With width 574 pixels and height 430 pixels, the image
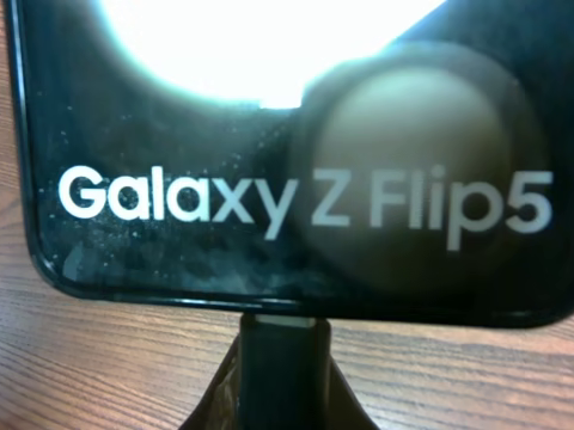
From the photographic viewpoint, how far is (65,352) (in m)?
0.311

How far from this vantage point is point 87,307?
0.309m

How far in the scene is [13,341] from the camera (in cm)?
32.2

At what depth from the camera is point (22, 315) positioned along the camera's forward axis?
1.056 ft

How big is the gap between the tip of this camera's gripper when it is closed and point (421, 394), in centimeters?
19.7

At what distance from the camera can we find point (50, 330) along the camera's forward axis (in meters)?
0.315

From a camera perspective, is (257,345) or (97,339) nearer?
(257,345)

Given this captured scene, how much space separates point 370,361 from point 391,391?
0.023m

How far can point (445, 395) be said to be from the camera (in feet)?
0.814

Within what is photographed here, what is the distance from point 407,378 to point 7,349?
319 mm

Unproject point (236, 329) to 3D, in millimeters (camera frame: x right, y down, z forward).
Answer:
(-37, 82, 281)

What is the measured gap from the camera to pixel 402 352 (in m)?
0.255

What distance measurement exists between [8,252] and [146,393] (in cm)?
16.9

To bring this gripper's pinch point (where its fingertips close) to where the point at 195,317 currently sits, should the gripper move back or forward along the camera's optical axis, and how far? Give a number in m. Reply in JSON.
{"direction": "forward", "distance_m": 0.194}

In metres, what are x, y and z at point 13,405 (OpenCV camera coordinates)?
(-0.224, 0.157, 0.319)

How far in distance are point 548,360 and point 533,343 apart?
0.013m

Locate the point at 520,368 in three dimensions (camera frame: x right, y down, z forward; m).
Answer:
(0.147, 0.096, 0.240)

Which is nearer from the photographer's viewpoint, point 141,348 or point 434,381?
point 434,381

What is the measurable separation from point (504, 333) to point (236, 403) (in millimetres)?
237

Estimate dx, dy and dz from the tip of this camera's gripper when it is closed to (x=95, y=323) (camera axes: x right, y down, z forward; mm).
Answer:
(-152, 51, 212)

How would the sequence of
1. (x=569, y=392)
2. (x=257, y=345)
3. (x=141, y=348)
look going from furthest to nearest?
(x=141, y=348), (x=569, y=392), (x=257, y=345)

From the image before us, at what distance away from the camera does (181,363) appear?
28.9 centimetres

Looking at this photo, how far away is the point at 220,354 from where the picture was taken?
28.3cm

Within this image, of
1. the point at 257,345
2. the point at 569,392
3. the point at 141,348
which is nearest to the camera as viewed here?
the point at 257,345

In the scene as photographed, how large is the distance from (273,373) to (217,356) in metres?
0.239

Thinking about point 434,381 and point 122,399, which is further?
point 122,399

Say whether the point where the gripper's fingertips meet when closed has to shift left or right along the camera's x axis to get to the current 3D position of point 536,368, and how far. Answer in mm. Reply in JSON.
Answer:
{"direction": "right", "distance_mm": 154}
